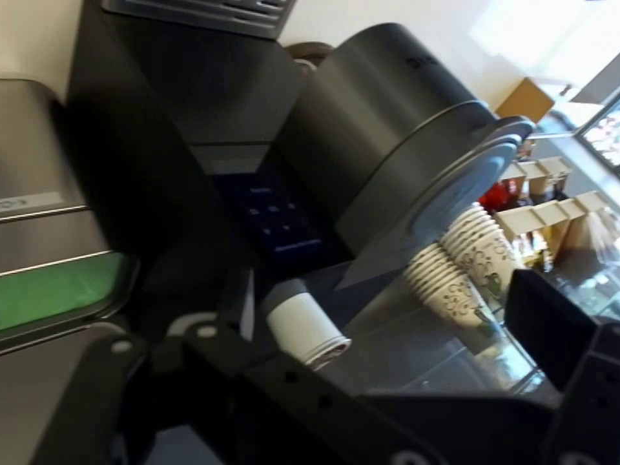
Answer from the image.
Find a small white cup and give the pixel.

x=305, y=322

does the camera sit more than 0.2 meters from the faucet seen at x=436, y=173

Not in view

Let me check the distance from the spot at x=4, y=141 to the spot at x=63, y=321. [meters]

Approx. 0.167 meters

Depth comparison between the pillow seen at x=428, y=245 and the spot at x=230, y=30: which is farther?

Not in the image

